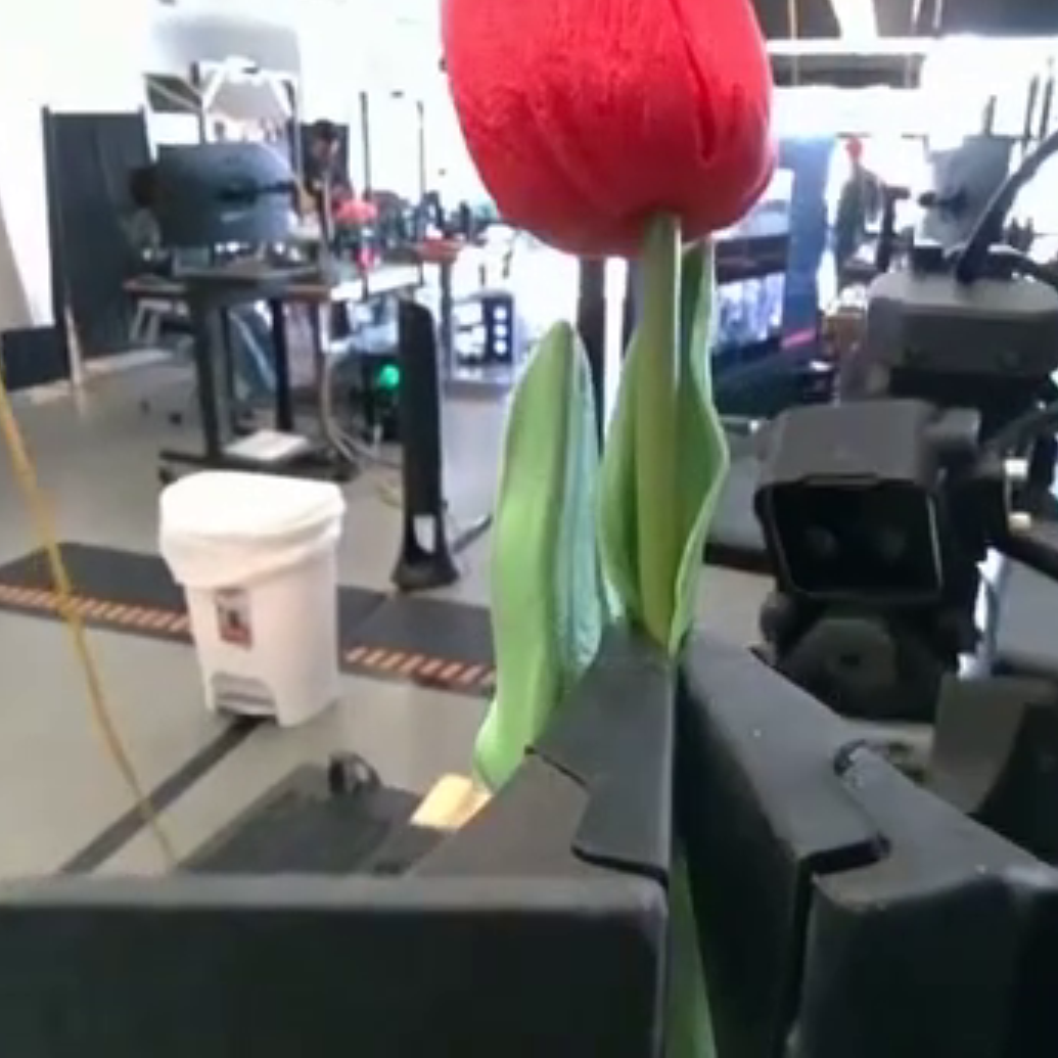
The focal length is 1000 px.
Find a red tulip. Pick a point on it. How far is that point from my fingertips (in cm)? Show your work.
Where the fingertips would meet: pixel (670, 689), depth ≈ 11.0 cm
Red tulip: pixel (608, 59), depth ≈ 9.7 cm
Ahead = object depth - fingertip depth = 9.7 - 11.0 = -1.3 cm
Right of the fingertips ≈ -0.7 cm
Down from the fingertips ≈ -6.4 cm
Distance = √(ahead² + right² + down²) = √((-1.3)² + (-0.7)² + (-6.4)²) = 6.6 cm
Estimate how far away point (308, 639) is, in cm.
260.1
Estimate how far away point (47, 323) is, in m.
5.430
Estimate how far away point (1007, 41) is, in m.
4.611
